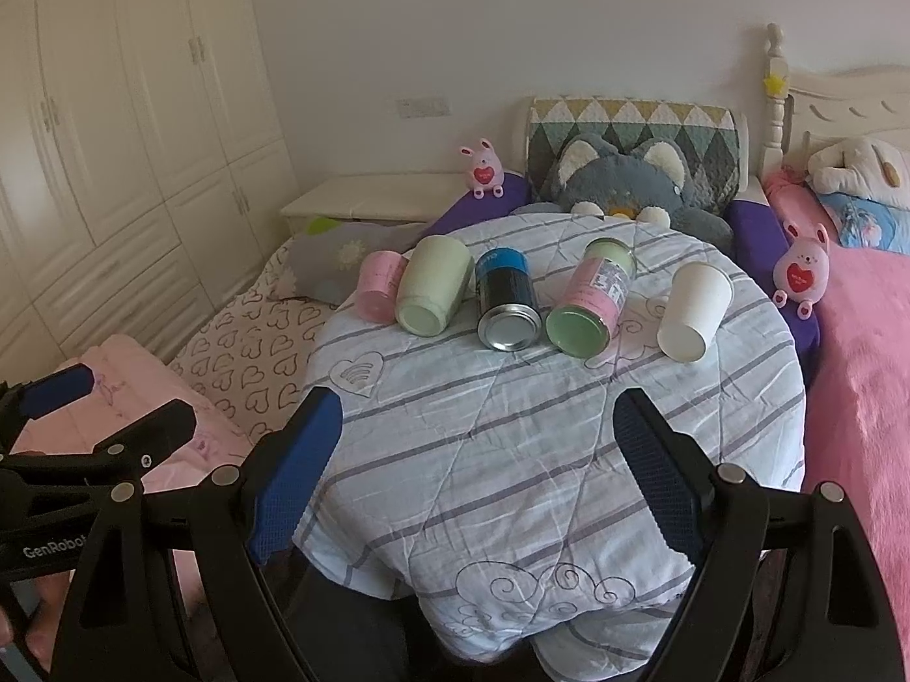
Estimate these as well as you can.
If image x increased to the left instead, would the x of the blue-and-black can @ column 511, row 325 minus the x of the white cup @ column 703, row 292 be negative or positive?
Positive
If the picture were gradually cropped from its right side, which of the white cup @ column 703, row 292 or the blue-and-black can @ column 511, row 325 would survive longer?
The blue-and-black can
